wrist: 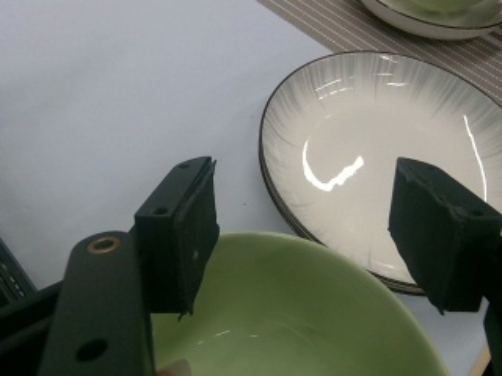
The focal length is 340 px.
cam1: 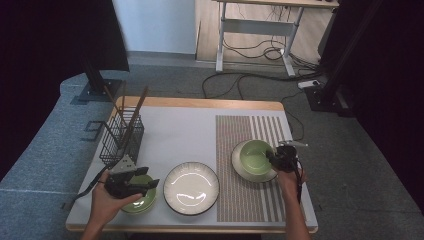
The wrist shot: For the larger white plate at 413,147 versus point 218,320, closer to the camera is point 218,320.
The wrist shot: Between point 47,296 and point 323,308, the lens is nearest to point 47,296.
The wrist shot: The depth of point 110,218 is 22 cm.
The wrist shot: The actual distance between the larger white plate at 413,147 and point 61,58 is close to 29 cm.
